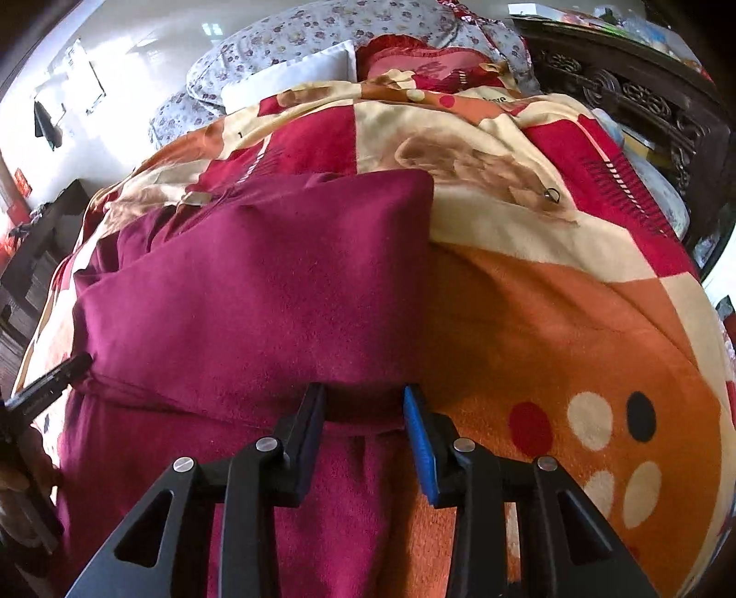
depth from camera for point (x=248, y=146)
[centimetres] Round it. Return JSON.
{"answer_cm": 35}

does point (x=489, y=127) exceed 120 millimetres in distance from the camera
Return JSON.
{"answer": true}

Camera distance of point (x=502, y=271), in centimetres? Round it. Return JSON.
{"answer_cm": 15}

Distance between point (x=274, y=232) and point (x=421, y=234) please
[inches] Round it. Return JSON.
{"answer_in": 3}

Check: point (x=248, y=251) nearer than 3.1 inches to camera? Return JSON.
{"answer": false}

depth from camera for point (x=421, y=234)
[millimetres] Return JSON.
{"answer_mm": 138}

